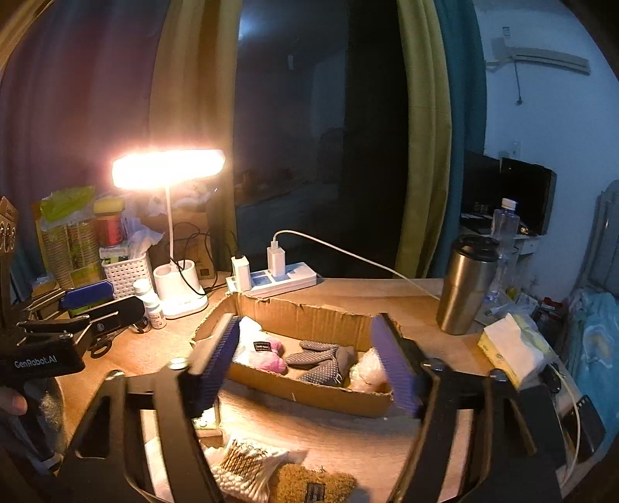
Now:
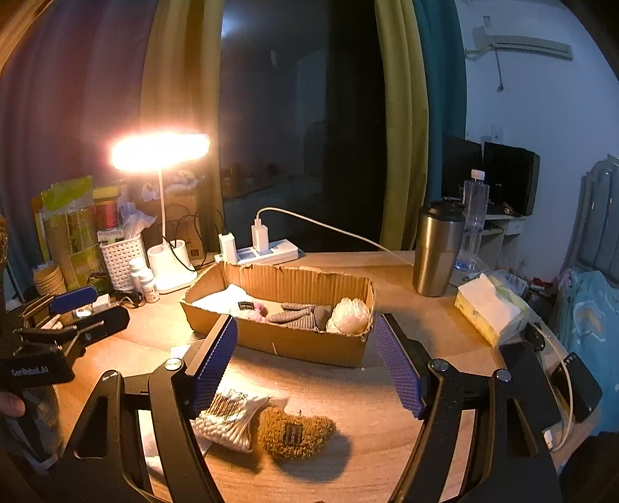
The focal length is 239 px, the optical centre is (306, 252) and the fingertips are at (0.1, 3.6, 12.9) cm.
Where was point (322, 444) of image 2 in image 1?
[344, 501]
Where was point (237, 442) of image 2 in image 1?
[256, 498]
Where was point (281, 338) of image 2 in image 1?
[302, 391]
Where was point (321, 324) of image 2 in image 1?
[345, 371]
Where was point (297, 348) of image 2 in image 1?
[319, 399]
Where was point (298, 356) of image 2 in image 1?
[319, 405]
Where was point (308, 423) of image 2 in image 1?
[331, 482]
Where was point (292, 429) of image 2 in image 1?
[314, 489]
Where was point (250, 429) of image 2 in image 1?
[270, 485]
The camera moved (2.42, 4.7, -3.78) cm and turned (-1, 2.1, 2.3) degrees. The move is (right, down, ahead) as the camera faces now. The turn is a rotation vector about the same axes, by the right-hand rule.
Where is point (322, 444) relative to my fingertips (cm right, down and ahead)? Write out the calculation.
Same point in image 1: (344, 501)
Lens distortion: too large to triangulate
Estimated depth ≈ 16.6 cm
Right of the camera ≈ 1.5 cm
Down from the camera ≈ 17.5 cm
From the fingertips = (right, down, depth) - fingertips = (1.5, 17.5, 16.6) - (0.1, 3.6, 12.9) = (1.4, 13.9, 3.7) cm
Between the fingers? no
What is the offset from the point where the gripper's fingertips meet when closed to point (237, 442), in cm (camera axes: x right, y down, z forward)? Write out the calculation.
Same point in image 1: (256, 498)
Lens distortion: too large to triangulate
Estimated depth ≈ 16.4 cm
Right of the camera ≈ -6.4 cm
Down from the camera ≈ 17.7 cm
From the fingertips = (right, down, depth) - fingertips = (-6.4, 17.7, 16.4) - (0.1, 3.6, 12.9) = (-6.5, 14.1, 3.5) cm
Between the fingers? no
